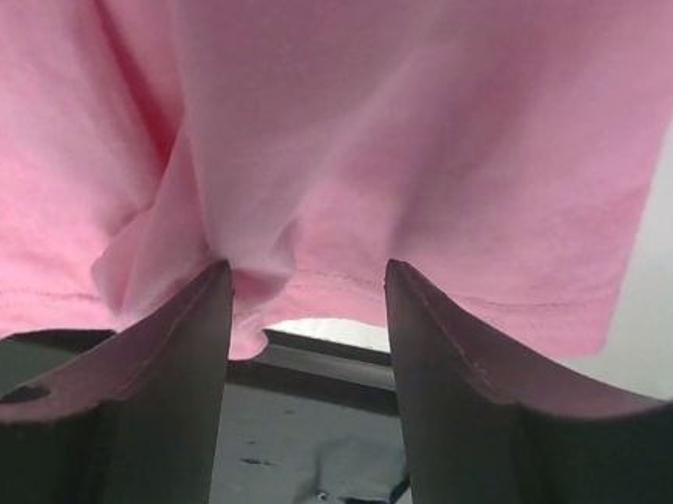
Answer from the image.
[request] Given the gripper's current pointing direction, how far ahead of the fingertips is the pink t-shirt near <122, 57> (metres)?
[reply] Approximately 0.02 m.
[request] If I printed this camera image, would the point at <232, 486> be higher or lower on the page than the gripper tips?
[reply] Lower.
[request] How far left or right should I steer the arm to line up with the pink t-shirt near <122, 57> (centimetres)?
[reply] 4 cm left.
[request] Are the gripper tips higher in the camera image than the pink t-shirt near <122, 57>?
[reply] No.
